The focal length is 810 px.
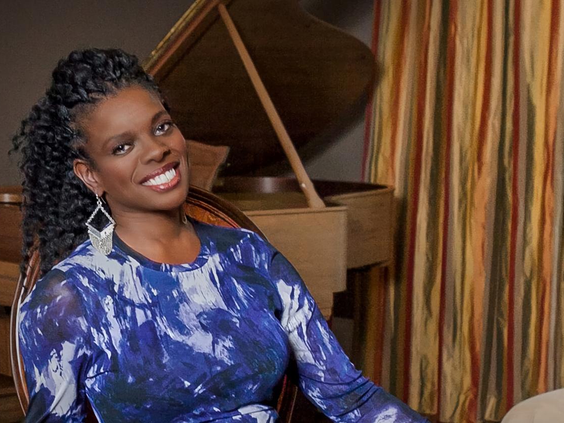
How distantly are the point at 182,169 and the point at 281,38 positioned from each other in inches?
70.4

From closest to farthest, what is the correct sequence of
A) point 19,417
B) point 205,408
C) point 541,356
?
point 205,408 < point 19,417 < point 541,356

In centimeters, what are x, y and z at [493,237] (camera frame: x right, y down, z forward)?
(89, 11, 340)

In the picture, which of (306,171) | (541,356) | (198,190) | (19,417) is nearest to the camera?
(198,190)

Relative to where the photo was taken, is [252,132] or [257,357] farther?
[252,132]

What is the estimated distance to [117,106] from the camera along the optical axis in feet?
4.59

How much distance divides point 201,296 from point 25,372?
1.02 ft

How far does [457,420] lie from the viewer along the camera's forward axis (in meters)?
3.49

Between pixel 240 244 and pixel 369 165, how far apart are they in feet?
7.35

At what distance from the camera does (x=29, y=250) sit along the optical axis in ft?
4.90

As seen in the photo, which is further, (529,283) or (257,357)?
(529,283)

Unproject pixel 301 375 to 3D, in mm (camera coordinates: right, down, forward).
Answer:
(37, 306, 1516)

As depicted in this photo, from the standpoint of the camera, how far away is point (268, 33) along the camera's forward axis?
3053 millimetres

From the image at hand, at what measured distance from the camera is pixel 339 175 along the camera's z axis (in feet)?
13.9

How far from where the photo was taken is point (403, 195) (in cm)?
364

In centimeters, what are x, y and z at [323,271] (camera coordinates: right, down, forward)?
(14, 20, 271)

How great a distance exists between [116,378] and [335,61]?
7.49 feet

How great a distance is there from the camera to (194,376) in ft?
4.49

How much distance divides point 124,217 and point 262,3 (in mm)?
1626

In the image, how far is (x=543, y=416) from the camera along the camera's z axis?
1.83 metres

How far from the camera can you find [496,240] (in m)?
3.40

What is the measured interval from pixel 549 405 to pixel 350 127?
2.47 m
